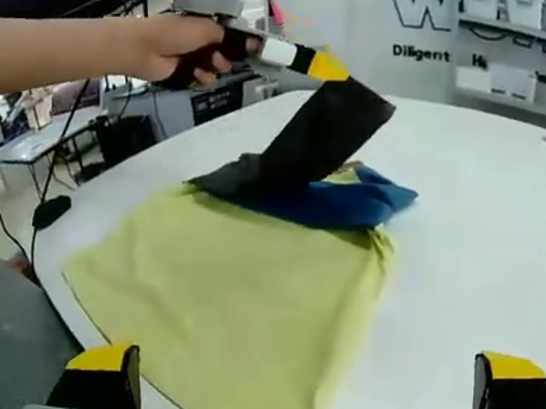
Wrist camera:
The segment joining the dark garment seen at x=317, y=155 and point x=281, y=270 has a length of 14.1 centimeters.
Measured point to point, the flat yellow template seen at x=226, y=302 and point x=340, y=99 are 23.2 centimeters apart.
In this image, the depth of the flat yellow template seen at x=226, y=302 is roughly 26.4 centimeters.
